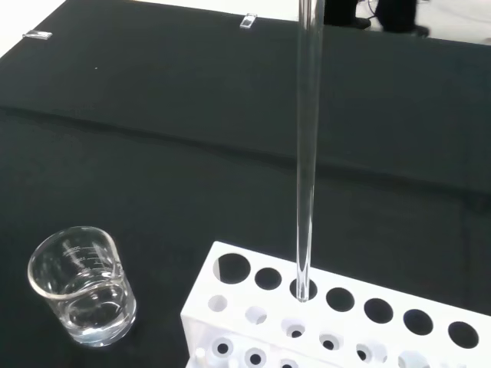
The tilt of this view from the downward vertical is 43 degrees.
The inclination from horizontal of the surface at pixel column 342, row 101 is 0 degrees.
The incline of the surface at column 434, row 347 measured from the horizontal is 1 degree.
